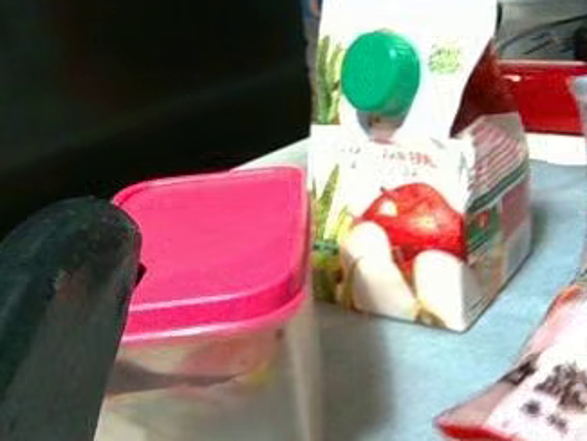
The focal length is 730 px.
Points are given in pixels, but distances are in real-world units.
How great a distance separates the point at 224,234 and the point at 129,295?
98 millimetres

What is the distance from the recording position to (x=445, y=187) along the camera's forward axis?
239mm

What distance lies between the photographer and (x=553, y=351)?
13.6 cm

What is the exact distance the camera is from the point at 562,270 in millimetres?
266

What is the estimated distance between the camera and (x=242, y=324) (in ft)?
0.540

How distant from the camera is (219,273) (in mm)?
177

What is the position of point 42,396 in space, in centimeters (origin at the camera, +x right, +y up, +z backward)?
(-2.4, -1.7, -7.2)

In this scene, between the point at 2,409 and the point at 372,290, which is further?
the point at 372,290

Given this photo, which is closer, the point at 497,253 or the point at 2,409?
the point at 2,409

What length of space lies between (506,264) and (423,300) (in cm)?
3.8

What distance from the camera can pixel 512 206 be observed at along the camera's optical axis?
26.4 cm

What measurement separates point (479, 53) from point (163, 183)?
113 millimetres

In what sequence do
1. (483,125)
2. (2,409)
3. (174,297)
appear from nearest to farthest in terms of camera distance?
(2,409), (174,297), (483,125)

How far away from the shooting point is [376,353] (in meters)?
0.247

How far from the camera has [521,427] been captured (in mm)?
128

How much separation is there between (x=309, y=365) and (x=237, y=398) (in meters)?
0.022

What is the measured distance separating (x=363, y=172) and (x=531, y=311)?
76 mm

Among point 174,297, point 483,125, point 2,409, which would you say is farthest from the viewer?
point 483,125

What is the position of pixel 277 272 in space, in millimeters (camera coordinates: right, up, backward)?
(-4, -12, -173)

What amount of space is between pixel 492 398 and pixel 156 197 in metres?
0.131

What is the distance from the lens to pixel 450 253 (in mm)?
241

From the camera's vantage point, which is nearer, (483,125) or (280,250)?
(280,250)

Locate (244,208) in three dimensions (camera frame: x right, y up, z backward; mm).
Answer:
(-14, 4, -213)
